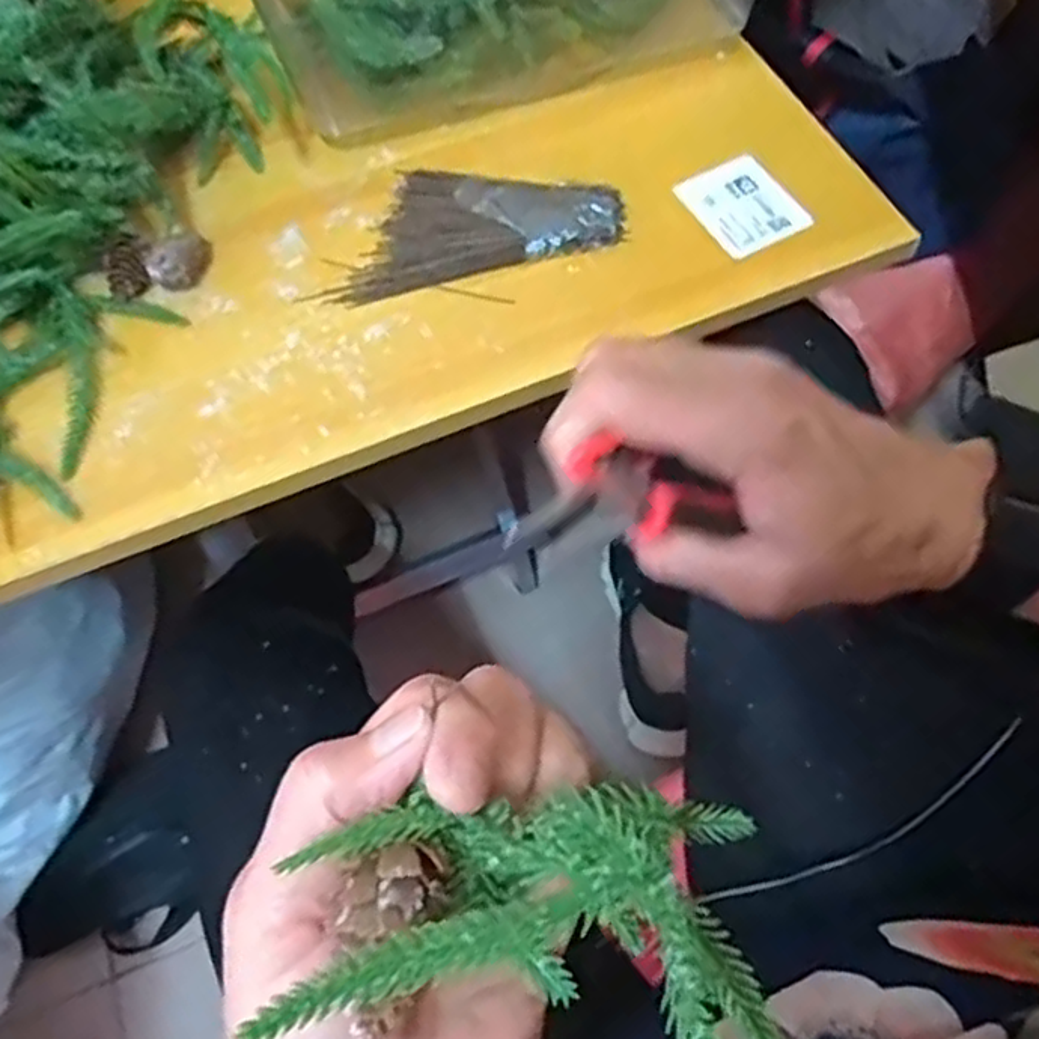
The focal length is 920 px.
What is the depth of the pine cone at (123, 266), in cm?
46.5
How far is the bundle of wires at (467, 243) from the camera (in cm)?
47.0
